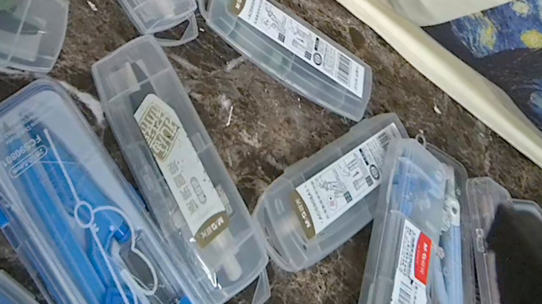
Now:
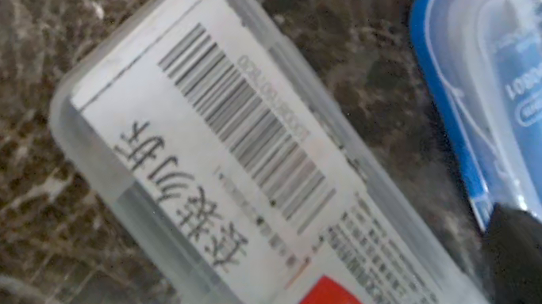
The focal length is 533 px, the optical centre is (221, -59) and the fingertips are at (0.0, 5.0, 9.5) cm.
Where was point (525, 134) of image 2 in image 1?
[16, 181]
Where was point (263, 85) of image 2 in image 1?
out of view
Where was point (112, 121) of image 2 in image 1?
out of view
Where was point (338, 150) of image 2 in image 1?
out of view
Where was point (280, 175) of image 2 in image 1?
out of view
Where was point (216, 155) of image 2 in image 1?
out of view
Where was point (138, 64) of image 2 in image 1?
out of view
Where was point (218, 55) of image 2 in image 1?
out of view
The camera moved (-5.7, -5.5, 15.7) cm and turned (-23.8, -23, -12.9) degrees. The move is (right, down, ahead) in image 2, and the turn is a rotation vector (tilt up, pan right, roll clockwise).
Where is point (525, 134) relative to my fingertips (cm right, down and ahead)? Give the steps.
Match in image 1: (16, 181)
Lens distortion: small
Corrected for the turn = (16, 181) rotated by (23.8, 23, 12.9) degrees = (229, -85)
Parallax in x = 229 - 525 = -296 px
Pixels from centre = 229 - 221 = 8 px
Depth = (focal length × move right - pixels from centre × move ahead) / parallax = (533 × (-5.7) - 8 × 15.7) / (-296) = (-3038.1 - 125.6) / (-296) = -3163.7 / (-296) = 10.7 cm
Right of the camera ≈ 6.1 cm
Down from the camera ≈ 3.6 cm
Offset = (right, down, depth) - fingertips = (6.1, 3.6, 10.7) - (0.0, 5.0, 9.5) = (6.1, -1.4, 1.2) cm
If I closed now, would that point be between the fingertips? no
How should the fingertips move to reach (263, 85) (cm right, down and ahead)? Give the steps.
Match in image 1: out of view, so can't triangulate
Depth ≈ 9.6 cm
Right of the camera = (x - centre x) × depth / focal length = (263 - 221) × 9.6 / 533 = 0.8 cm
Down from the camera = (y - centre y) × depth / focal length = (85 - (-59)) × 9.6 / 533 = 2.6 cm
Offset = (right, down, depth) - fingertips = (0.8, 2.6, 9.6) - (0.0, 5.0, 9.5) = (0.8, -2.4, 0.1) cm
If I closed now, would that point be between the fingertips? no
